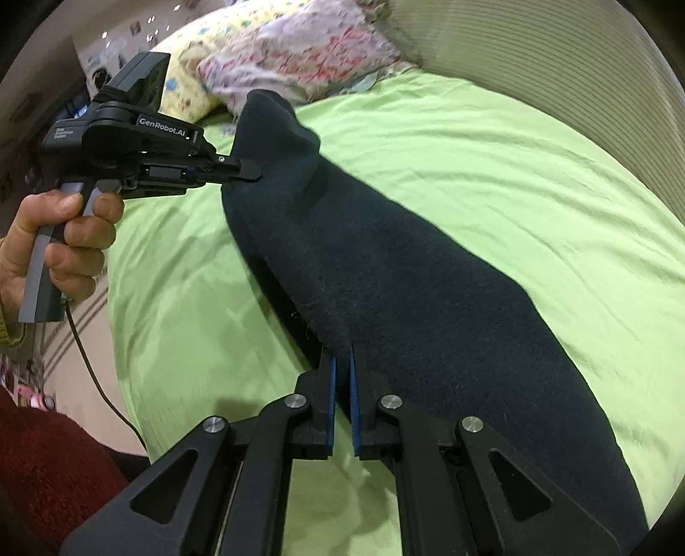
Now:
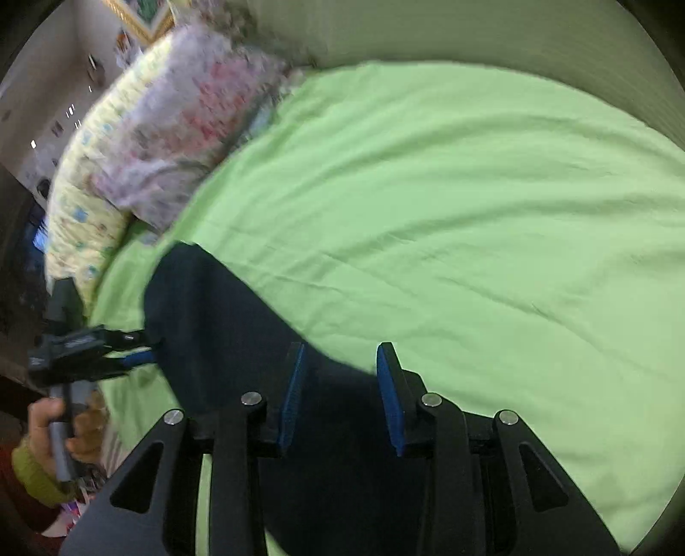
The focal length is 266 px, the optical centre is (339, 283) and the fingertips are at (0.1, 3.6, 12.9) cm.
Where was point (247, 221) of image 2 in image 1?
[343, 139]
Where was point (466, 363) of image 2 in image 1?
[499, 254]
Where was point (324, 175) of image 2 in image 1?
[414, 132]
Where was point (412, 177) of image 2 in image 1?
[478, 152]
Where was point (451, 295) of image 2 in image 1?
[493, 216]
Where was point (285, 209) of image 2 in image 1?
[378, 141]
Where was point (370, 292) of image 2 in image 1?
[439, 199]
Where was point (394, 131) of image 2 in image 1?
[471, 124]
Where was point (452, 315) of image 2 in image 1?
[492, 226]
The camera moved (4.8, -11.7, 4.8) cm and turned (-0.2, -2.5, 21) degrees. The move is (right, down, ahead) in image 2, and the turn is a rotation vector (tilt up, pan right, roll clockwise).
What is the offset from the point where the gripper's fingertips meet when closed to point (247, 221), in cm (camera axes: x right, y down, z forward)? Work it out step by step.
Same point in image 1: (343, 139)
Lens distortion: too large to triangulate
Estimated depth: about 26.6 cm
Right of the camera: about -9.8 cm
Down from the camera: about -6.6 cm
From the fingertips = (right, down, depth) - fingertips = (-9.8, -6.6, 26.6) - (0.1, 3.6, 12.9) = (-9.9, -10.2, 13.7) cm
Between the fingers? no
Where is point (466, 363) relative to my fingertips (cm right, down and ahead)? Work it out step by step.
Same point in image 1: (499, 254)
Lens distortion: too large to triangulate
Estimated depth: about 13.5 cm
Right of the camera: about 7.3 cm
Down from the camera: about 4.6 cm
From the fingertips = (right, down, depth) - fingertips = (7.3, 4.6, 13.5) - (0.1, 3.6, 12.9) = (7.2, 1.0, 0.6) cm
Between the fingers? no
